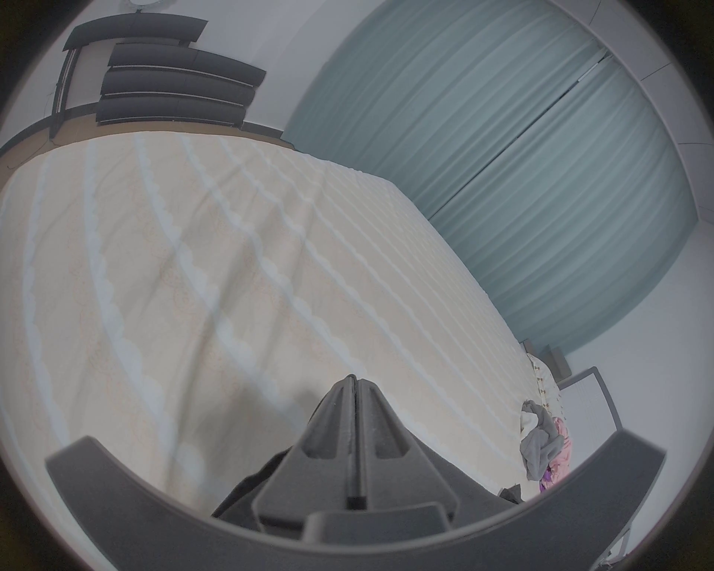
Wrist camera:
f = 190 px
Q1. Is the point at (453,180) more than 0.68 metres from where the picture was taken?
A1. yes

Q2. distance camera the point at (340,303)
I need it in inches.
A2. 9.0 inches

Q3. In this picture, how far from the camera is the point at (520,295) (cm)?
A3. 118.9 centimetres

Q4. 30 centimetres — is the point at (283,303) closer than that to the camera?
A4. yes

